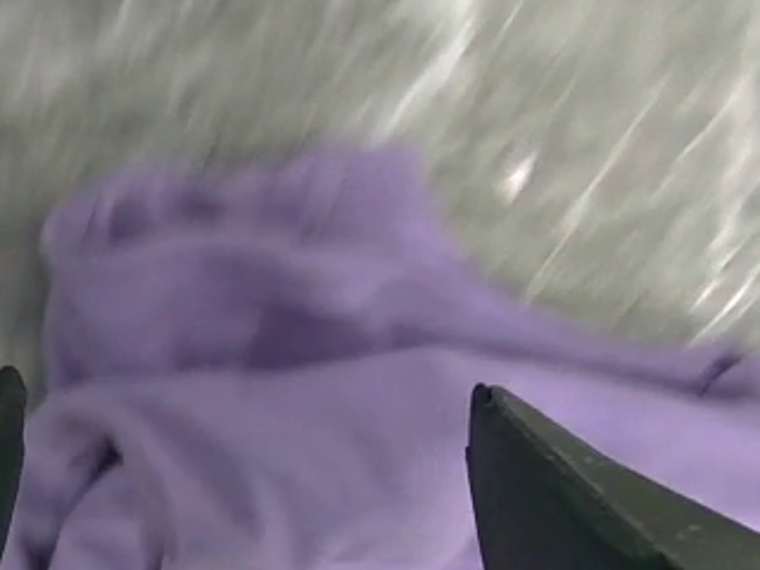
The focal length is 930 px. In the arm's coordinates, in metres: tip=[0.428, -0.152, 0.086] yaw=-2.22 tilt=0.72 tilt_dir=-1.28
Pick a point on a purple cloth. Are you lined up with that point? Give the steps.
Purple cloth: at (203, 362)
Spot straight below the gripper: (125, 291)
Offset right in the image ≈ 0.015 m
Offset up in the image ≈ -0.016 m
Image right, in the arm's axes = (cos(yaw), sin(yaw)) = (cos(-2.22), sin(-2.22)) = (-0.605, -0.797)
Image up, in the arm's axes = (-sin(yaw), cos(yaw)) = (0.797, -0.605)
Move = offset right · image right + offset up · image up = 0.015 · (-0.605, -0.797) + (-0.016) · (0.797, -0.605) = (-0.022, -0.002) m
Goal = tip + move = (0.428, -0.152) + (-0.022, -0.002) = (0.406, -0.154) m
Distance to move = √((-0.022)² + (-0.002)²) = 0.022 m
Lined up (within 0.02 m)? 0.022 ≥ 0.02, so no
